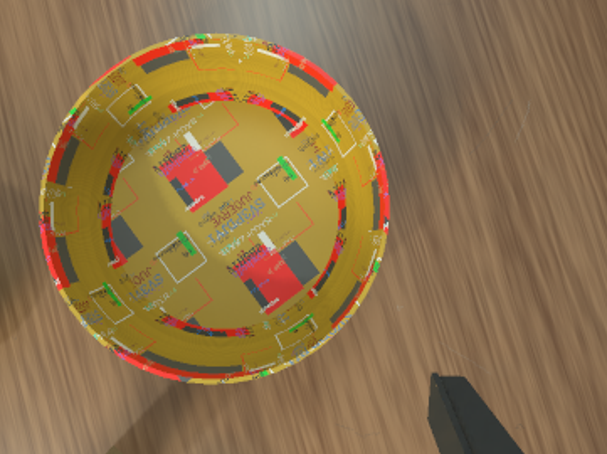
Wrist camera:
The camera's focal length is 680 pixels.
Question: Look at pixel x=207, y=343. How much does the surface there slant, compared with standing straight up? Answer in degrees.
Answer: 22 degrees

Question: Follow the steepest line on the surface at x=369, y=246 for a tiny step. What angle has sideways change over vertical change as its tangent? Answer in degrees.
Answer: 9 degrees

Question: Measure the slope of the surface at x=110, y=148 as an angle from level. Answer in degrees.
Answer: 68 degrees

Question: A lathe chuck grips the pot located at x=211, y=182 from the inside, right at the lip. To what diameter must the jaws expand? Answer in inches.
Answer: 5 inches

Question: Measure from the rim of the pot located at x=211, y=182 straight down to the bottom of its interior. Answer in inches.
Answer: 2 inches

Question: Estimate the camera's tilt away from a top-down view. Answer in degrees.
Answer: 3 degrees

